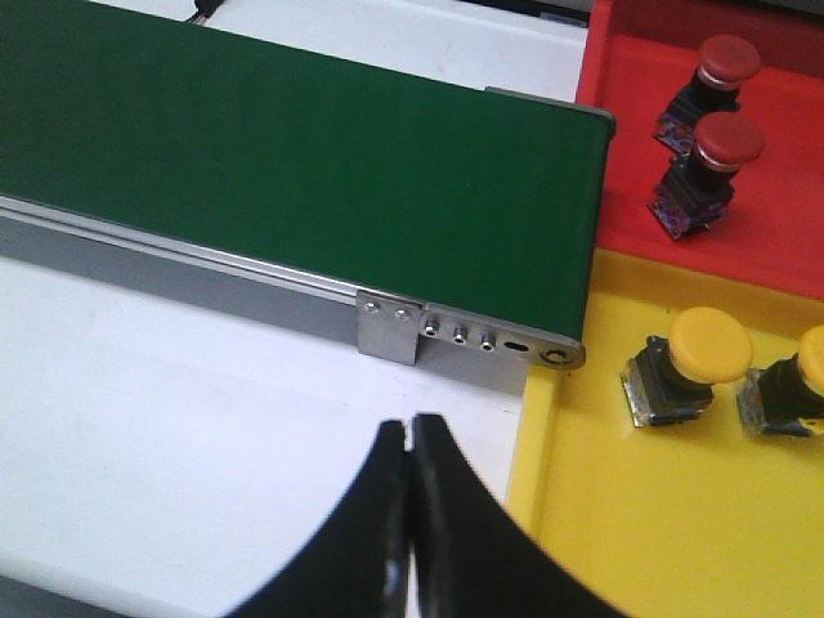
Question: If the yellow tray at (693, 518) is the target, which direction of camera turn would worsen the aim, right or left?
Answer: left

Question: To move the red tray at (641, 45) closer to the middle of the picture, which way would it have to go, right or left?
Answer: left

